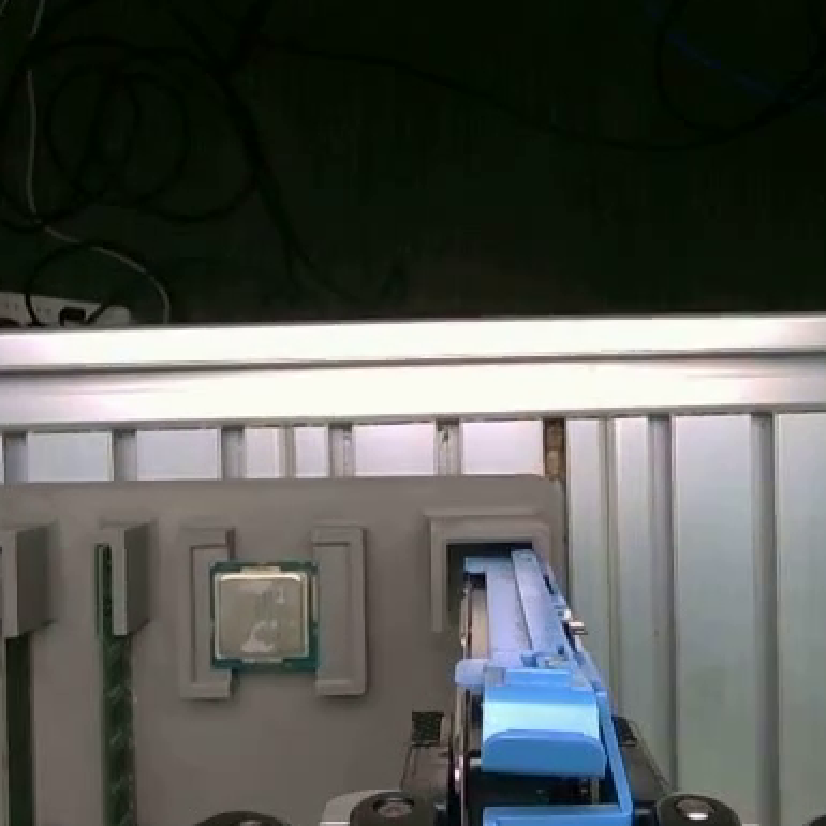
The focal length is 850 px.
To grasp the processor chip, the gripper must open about 0.036 m.
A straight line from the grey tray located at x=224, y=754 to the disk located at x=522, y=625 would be 0.177 m long.
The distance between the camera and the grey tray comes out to 0.307 m.
